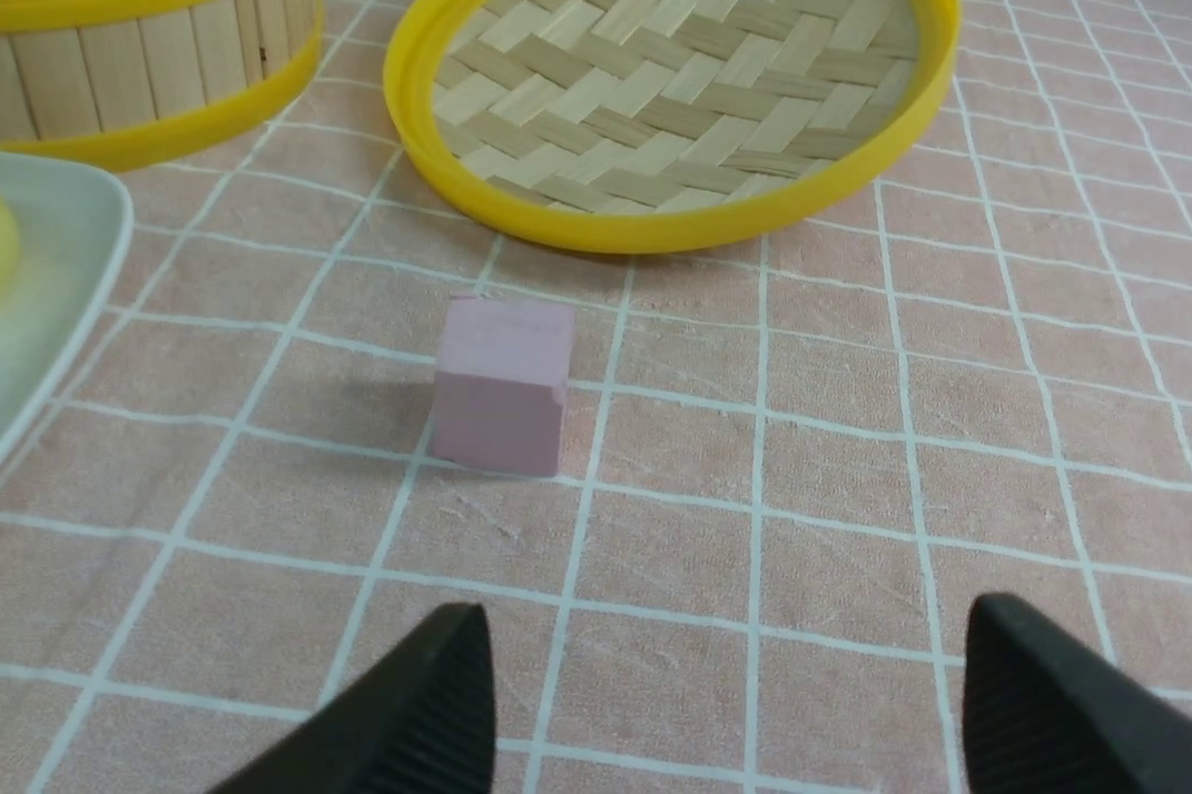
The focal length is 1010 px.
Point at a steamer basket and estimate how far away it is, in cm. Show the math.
Position in the image: (632, 122)
Endpoints: (395, 123), (928, 123)
Size in pixels = 928 - 395 = 533 px
Real size ~ 20.0 cm
Depth = focal length * real size / size in pixels = 1010 * 20.0 / 533 = 37.9 cm
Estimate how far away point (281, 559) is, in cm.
25.4
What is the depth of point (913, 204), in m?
0.43
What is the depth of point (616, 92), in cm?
41.9
